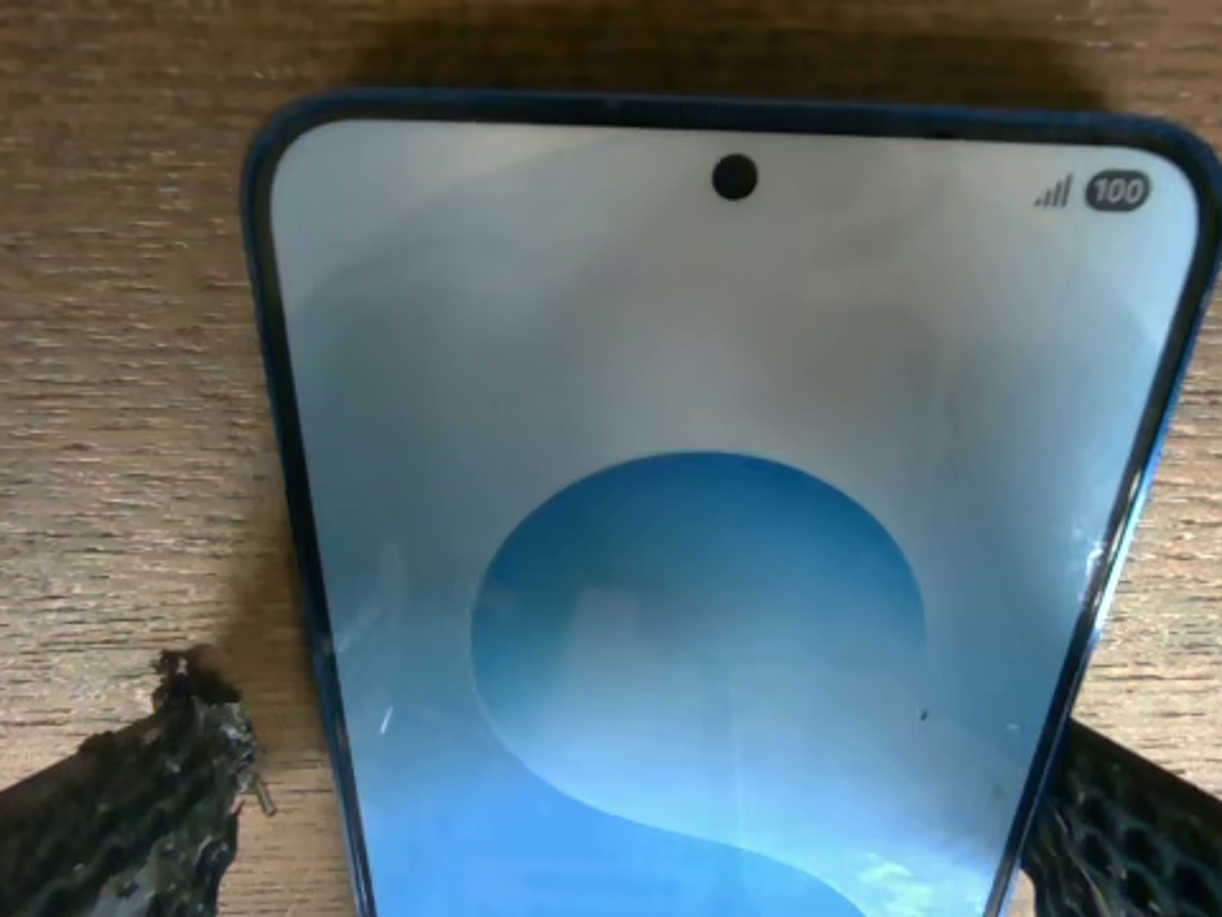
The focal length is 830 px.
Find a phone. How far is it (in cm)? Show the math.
Location: (726, 360)
Opposite edges: (291, 503), (1139, 503)
Size in the image = 1139 - 291 = 848 px
Physical size ≈ 7.7 cm
Distance from the camera = focal length × physical size / size in the image = 830 × 7.7 / 848 = 7.5 cm
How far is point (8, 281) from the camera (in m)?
0.075
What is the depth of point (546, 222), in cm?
6.5
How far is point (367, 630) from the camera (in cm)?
8.1
